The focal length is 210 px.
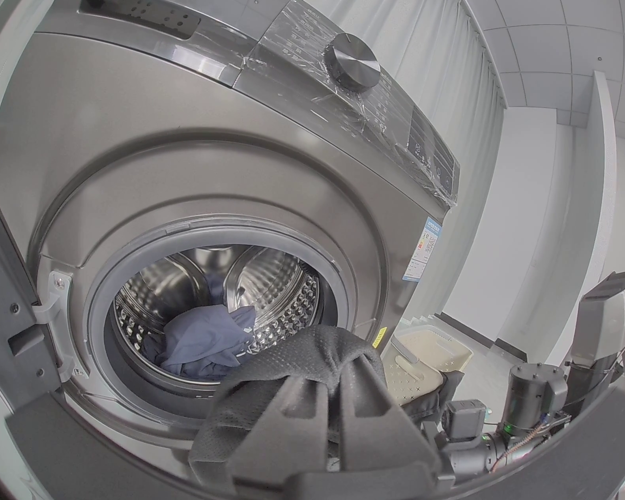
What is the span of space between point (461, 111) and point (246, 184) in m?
1.691

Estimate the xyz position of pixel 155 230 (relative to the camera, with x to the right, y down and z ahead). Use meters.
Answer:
(-0.124, -0.013, 0.138)

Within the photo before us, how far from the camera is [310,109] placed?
14.9 centimetres

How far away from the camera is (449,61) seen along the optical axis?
818 mm

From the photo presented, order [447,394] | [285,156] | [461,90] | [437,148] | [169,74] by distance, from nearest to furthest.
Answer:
[169,74]
[285,156]
[437,148]
[447,394]
[461,90]

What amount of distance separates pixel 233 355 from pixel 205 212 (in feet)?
1.041

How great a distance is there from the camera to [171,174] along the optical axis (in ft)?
0.437

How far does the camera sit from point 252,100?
0.128 meters

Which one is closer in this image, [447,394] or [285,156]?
[285,156]

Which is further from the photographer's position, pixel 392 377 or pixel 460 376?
pixel 392 377

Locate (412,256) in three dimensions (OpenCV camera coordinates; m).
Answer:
(0.159, 0.012, 0.304)

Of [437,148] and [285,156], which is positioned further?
[437,148]

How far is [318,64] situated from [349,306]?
0.914 ft

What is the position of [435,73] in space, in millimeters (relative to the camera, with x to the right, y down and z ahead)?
(720, -1040, 814)

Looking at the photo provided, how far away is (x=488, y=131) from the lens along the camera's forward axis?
133.0cm

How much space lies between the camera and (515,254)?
4.981 feet

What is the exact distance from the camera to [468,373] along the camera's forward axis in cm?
109.2

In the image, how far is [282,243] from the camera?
192 mm

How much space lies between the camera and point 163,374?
257 mm

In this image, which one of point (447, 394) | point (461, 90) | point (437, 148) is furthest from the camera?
point (461, 90)

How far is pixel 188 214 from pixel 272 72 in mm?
130

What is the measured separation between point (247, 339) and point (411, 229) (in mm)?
379

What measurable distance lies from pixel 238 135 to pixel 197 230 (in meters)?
0.081
